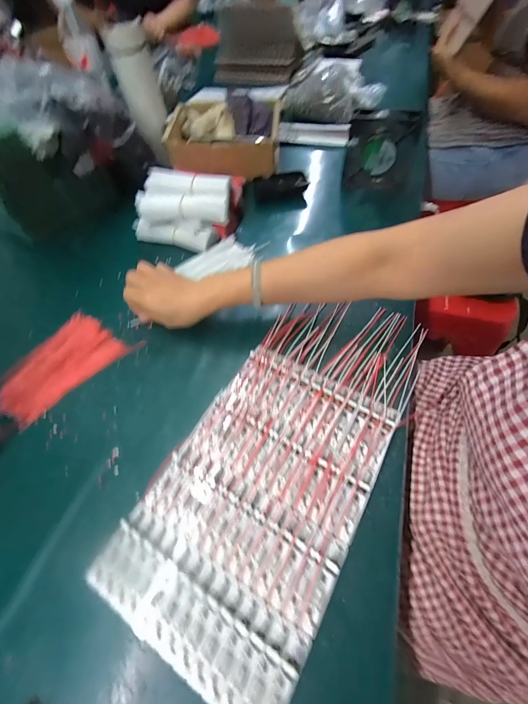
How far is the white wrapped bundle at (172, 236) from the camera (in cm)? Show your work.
Endpoints: (134, 223), (217, 241)
Physical size ≈ 14.9 cm
Apparent size = √((217 - 134)² + (241 - 223)²) = 85 px
Focal length ≈ 300 px
Depth = focal length × physical size / apparent size = 300 × 14.9 / 85 = 52.6 cm
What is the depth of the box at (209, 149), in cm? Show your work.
Endpoints: (163, 136), (277, 136)
Physical size ≈ 24.2 cm
Apparent size = 277 - 163 = 114 px
Depth = focal length × physical size / apparent size = 300 × 24.2 / 114 = 63.7 cm
